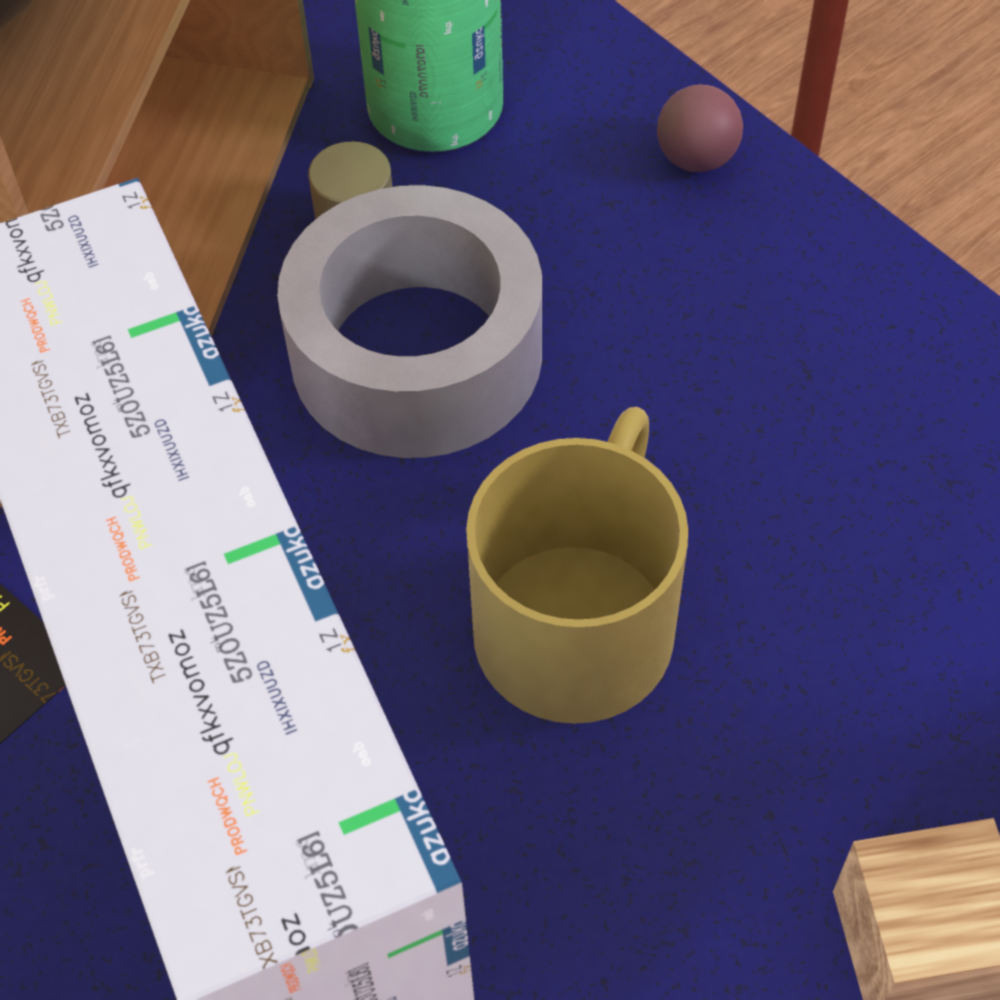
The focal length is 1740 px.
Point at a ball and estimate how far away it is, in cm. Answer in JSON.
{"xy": [699, 128], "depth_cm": 79.3}
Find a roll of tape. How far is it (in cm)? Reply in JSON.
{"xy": [402, 256], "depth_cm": 77.2}
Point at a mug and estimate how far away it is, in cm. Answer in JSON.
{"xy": [577, 564], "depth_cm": 70.6}
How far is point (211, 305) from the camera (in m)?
0.78
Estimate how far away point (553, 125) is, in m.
0.84
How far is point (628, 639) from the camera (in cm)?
62.4
